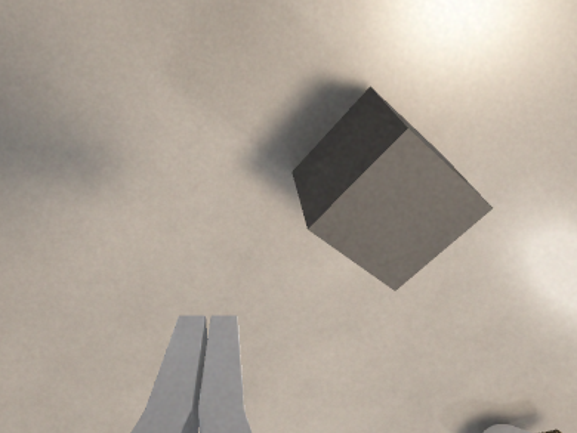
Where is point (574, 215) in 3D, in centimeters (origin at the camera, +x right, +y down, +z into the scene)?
(10.4, 0.0, 17.8)

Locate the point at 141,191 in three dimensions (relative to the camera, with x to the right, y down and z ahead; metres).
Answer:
(-0.048, -0.008, 0.153)

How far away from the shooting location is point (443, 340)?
8.06 inches

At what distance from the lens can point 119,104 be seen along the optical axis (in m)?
0.139

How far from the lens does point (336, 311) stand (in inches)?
7.45

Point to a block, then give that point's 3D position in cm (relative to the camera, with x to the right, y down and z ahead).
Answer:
(383, 192), at (2.4, -0.6, 12.3)

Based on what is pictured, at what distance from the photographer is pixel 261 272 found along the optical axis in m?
0.175

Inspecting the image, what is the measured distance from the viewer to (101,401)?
7.91 inches

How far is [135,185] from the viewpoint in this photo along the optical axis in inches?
5.99

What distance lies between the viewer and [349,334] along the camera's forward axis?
0.646 feet

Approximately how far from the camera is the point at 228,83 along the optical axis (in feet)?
0.458
